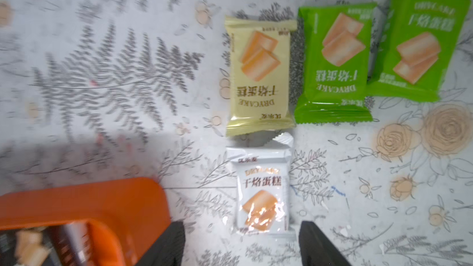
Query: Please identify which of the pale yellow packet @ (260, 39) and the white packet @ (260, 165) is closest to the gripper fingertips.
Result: the white packet
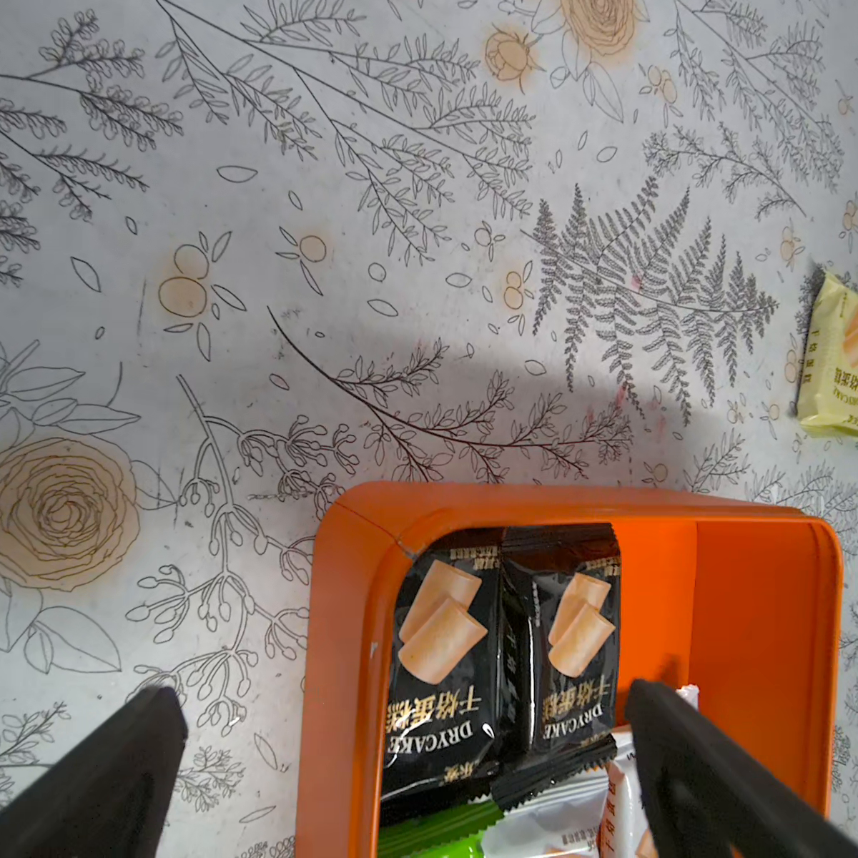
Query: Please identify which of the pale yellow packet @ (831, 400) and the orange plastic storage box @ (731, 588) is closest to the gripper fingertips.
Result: the orange plastic storage box
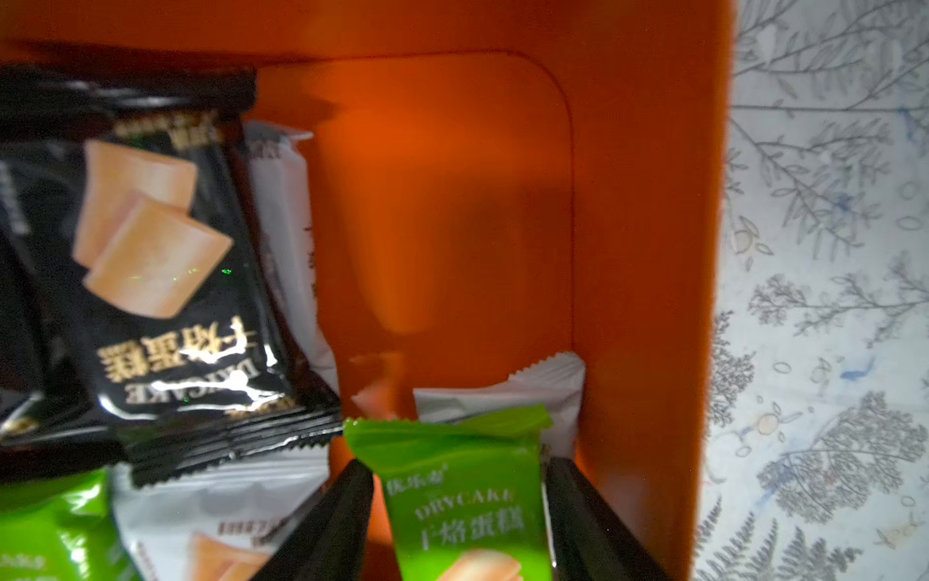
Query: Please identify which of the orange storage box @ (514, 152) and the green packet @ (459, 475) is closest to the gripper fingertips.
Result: the green packet
